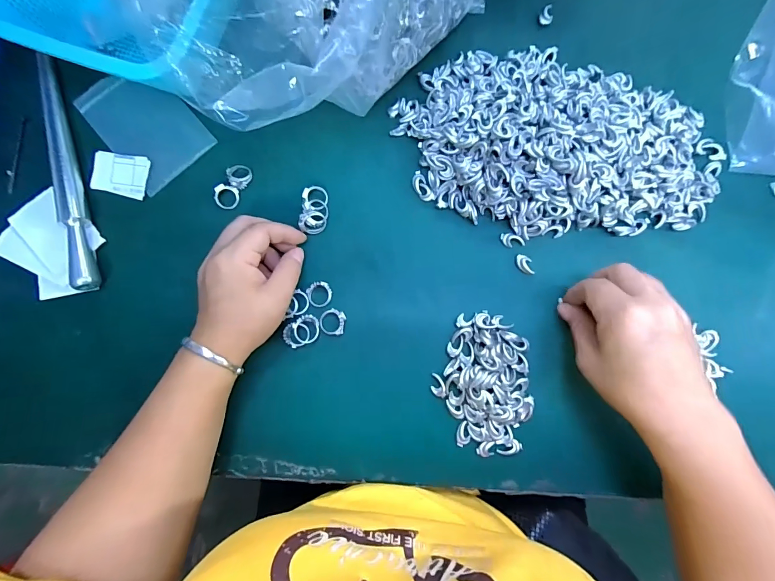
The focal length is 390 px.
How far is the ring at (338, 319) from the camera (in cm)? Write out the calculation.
Edge pixels: (332, 308), (332, 335)
Physical size ~ 2.4 cm
Size in pixels = 335 - 308 = 27 px
Depth = focal length * physical size / size in pixels = 390 * 2.4 / 27 = 34.7 cm
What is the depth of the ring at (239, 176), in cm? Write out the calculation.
Edge pixels: (226, 176), (253, 176)
Physical size ~ 2.4 cm
Size in pixels = 253 - 226 = 27 px
Depth = focal length * physical size / size in pixels = 390 * 2.4 / 27 = 34.7 cm
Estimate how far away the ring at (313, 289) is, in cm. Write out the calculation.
Edge pixels: (305, 291), (332, 291)
Physical size ~ 2.4 cm
Size in pixels = 332 - 305 = 27 px
Depth = focal length * physical size / size in pixels = 390 * 2.4 / 27 = 34.7 cm
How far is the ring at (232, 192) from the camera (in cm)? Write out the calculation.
Edge pixels: (223, 183), (223, 209)
Physical size ~ 2.3 cm
Size in pixels = 209 - 183 = 26 px
Depth = focal length * physical size / size in pixels = 390 * 2.3 / 26 = 34.5 cm
